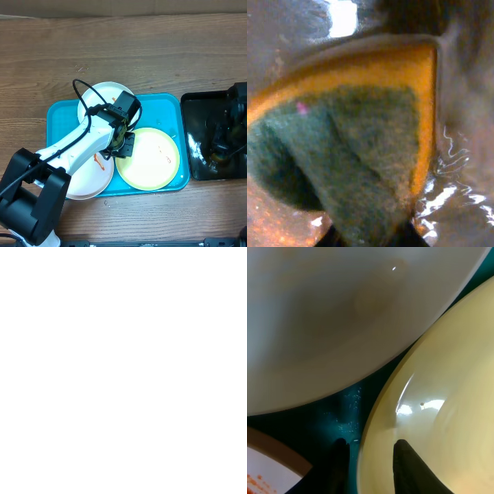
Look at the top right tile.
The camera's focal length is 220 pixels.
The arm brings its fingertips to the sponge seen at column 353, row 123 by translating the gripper 0.5 centimetres left, 4.5 centimetres up and 1.6 centimetres back.
